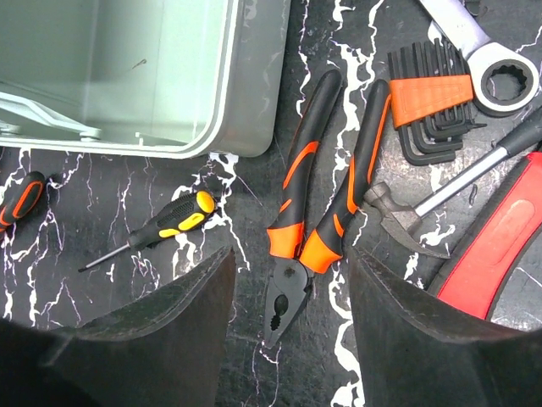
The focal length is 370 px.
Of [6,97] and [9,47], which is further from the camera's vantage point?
[9,47]

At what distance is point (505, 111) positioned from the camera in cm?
21.4

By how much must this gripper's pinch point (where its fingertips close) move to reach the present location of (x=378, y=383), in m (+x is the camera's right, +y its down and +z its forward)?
(0.021, 0.027, -0.054)

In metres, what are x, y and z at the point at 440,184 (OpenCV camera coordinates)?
(0.113, -0.013, 0.236)

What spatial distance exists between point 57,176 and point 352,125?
0.928 ft

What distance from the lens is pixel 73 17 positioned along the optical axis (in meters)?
0.341

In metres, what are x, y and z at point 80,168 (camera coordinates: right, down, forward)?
(-0.176, -0.033, 0.351)

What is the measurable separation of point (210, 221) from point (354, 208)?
119 millimetres

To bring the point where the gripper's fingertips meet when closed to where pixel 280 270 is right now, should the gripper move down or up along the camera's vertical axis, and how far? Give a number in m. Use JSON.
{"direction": "down", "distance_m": 0.027}

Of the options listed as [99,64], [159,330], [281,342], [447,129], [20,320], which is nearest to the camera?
[159,330]

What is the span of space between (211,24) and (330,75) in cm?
11.9

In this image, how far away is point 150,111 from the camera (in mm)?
317

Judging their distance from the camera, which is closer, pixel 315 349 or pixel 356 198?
pixel 356 198

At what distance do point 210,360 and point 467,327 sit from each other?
72 millimetres

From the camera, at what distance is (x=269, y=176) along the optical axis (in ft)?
0.922

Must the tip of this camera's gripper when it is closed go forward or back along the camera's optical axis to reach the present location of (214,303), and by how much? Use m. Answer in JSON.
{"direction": "back", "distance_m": 0.035}

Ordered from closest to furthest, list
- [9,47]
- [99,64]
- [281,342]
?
[281,342] → [9,47] → [99,64]

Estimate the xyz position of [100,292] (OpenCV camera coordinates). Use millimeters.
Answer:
(-153, 80, 339)

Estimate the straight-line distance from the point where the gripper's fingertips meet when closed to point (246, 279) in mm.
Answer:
145

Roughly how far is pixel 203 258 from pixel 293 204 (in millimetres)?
95

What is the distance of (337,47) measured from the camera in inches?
10.37

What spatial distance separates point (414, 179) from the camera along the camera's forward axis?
0.242 m

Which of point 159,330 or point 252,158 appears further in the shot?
point 252,158

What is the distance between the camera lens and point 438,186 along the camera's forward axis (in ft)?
0.776

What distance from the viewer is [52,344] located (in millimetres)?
44

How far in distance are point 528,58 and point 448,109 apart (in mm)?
57

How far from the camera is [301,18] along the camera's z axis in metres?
0.274
